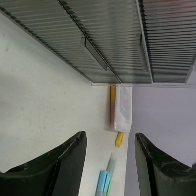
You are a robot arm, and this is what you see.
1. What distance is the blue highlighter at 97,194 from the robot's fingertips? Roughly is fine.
Estimated at 277 mm.
